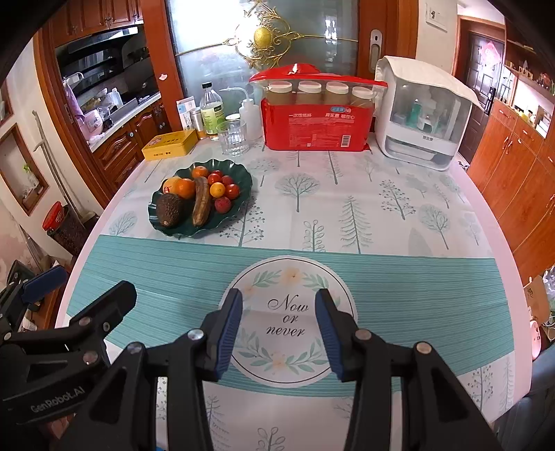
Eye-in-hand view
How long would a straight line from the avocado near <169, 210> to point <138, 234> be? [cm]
Measured in 3D, the distance from the avocado near <169, 210> to point <138, 234> is 11.9cm.
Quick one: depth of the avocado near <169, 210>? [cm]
The estimated depth of the avocado near <169, 210> from the camera is 36.6cm.
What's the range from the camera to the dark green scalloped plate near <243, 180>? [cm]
The range from the camera to the dark green scalloped plate near <243, 180> is 45.4cm.
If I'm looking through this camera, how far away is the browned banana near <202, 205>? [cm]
Seen from the camera, the browned banana near <202, 205> lies at a depth of 38.4cm.
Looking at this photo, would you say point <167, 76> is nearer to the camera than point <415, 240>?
nope
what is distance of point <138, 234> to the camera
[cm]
Point <138, 234> lies at roughly 40.1cm from the camera.
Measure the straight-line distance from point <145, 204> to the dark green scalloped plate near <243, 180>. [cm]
The distance from point <145, 204> to the dark green scalloped plate near <243, 180> is 26.4cm.
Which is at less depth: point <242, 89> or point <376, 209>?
In the depth comparison of point <242, 89> and point <376, 209>, the closer one is point <376, 209>.
